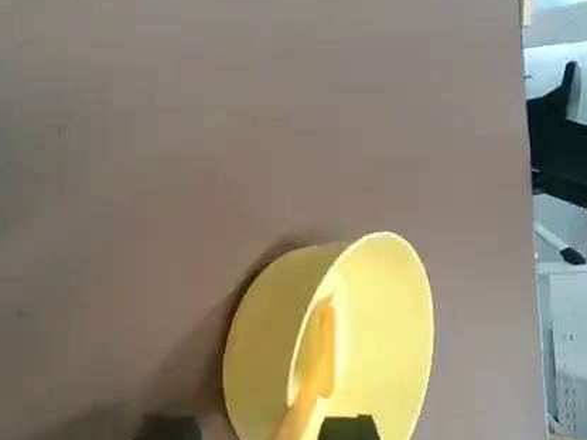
Of the spot at pixel 24,200 and the spot at pixel 457,188, the camera is closer to the spot at pixel 24,200.
The spot at pixel 24,200 and the spot at pixel 14,406 sit about 2.4 inches from each other.
The spot at pixel 72,427 appears at a camera distance of 6.7 inches.
The range from the camera to the spot at pixel 14,406 is 6.1 inches.
